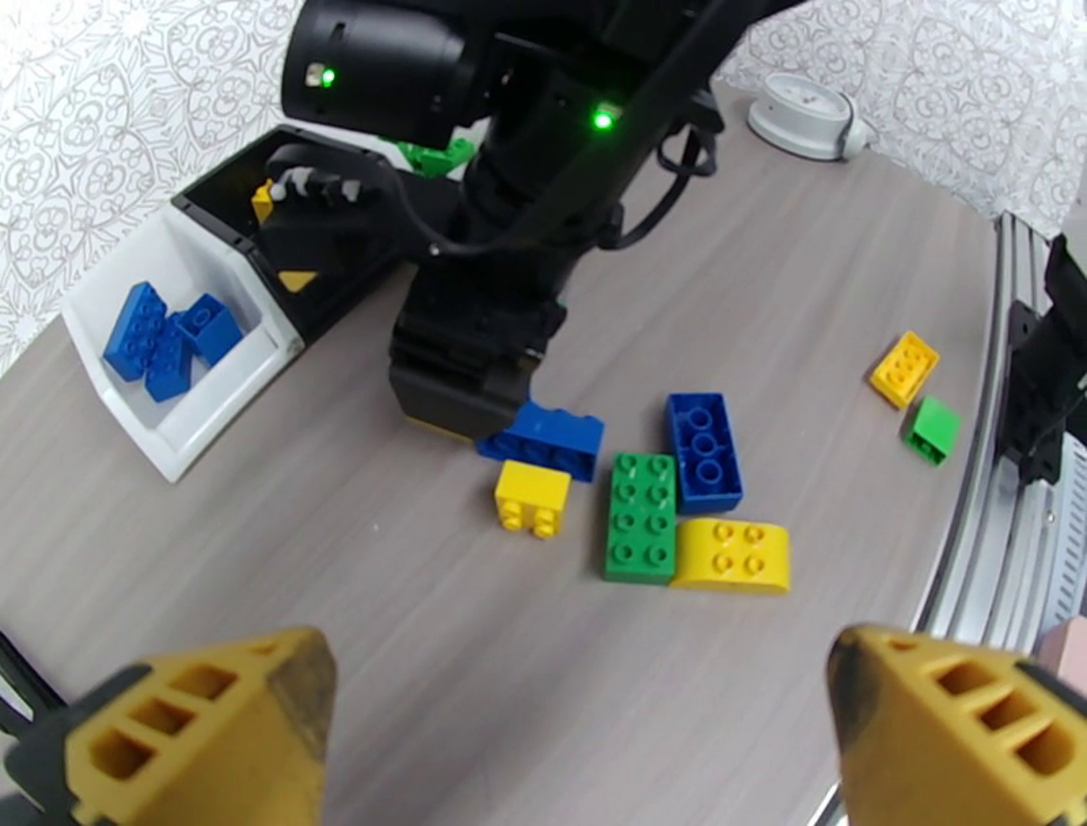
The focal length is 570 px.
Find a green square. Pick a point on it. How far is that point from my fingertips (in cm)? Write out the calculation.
Where the fingertips would meet: pixel (584, 672), depth ≈ 9.0 cm
Green square: pixel (639, 554), depth ≈ 25.8 cm
Ahead = object depth − fingertip depth = 25.8 − 9.0 = 16.8 cm
Right of the fingertips ≈ 3.0 cm
Down from the fingertips ≈ 2.6 cm
Distance = √(ahead² + right² + down²) = √(16.8² + 3.0² + 2.6²) = 17.3 cm
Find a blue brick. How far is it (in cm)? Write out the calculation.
Pixel: (707, 466)
Edges: (676, 455), (734, 447)
Size in pixels = √((734 − 676)² + (455 − 447)²) = 59 px
Real size ≈ 3.2 cm
Depth = focal length × real size / size in pixels = 570 × 3.2 / 59 = 30.9 cm
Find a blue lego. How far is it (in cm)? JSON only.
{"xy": [129, 348], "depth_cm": 28.7}
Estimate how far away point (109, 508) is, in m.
0.267
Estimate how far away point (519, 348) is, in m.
0.227
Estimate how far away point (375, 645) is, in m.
0.244
